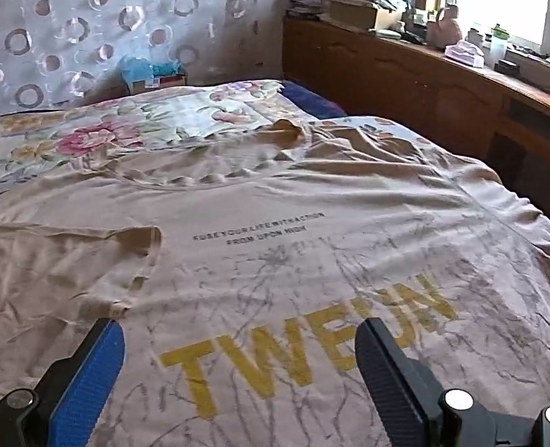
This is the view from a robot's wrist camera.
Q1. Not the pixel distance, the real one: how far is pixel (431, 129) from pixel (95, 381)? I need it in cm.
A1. 159.2cm.

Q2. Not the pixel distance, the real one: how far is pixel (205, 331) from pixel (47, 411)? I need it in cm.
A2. 14.1cm.

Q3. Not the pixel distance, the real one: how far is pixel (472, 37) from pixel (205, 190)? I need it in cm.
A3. 162.5cm.

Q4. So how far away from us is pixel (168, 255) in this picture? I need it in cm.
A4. 24.9cm.

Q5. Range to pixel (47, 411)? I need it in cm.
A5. 6.2cm.

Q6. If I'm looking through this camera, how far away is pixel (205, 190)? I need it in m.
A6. 0.318m.

